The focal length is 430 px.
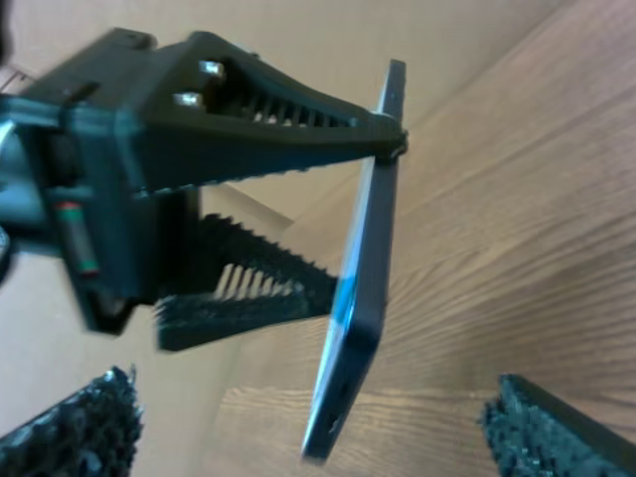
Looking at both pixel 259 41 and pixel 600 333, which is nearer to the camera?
pixel 600 333

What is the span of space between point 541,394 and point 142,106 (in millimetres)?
108

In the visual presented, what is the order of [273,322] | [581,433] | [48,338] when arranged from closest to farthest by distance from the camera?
1. [581,433]
2. [273,322]
3. [48,338]

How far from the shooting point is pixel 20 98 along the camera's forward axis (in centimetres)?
10.5

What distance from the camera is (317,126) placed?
0.138 m

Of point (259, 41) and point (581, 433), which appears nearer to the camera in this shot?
point (581, 433)

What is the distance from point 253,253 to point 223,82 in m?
0.083

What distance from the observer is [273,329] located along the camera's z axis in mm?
785

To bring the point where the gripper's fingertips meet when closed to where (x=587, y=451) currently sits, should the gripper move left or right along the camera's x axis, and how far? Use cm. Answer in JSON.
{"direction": "right", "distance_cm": 3.9}

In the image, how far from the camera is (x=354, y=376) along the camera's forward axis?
0.319 feet

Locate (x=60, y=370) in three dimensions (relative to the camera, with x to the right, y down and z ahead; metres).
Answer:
(-0.464, 0.238, 0.774)

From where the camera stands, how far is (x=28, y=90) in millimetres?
107

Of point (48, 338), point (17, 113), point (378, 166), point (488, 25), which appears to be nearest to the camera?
point (17, 113)

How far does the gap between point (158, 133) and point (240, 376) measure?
2.617 feet

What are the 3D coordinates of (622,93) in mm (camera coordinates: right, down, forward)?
(223, -106, 309)

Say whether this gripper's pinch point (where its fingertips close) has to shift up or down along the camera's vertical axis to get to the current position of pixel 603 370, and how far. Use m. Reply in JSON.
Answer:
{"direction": "down", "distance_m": 0.038}

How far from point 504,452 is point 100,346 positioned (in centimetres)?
86.5

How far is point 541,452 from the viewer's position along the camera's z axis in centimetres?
7.5

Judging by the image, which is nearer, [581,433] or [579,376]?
[581,433]

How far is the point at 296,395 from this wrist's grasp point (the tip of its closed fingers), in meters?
0.507

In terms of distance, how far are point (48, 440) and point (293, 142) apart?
0.086 m

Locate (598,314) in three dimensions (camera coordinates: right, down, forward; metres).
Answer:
(0.166, 0.045, 0.251)

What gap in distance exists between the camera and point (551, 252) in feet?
0.988

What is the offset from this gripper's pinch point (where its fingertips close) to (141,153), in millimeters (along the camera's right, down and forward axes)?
(-45, -56, 14)

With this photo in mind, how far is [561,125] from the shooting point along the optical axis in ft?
1.152

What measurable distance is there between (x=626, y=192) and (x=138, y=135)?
29.1cm

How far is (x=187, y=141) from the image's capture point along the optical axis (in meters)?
0.110
